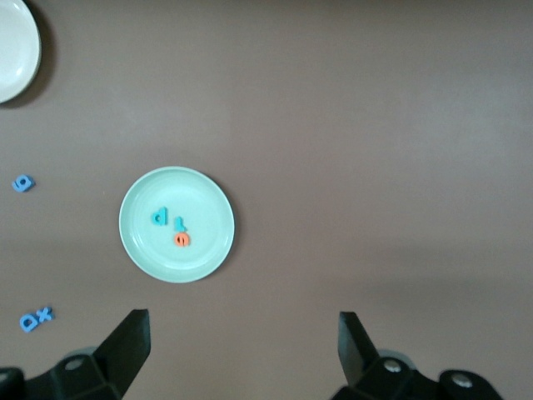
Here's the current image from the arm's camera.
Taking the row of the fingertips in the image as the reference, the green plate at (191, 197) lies above it.
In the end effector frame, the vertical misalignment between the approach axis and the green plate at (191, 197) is 1.9 cm up.
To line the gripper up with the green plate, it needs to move 11.9 cm to the left.
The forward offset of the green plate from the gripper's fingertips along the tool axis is 40.3 cm.
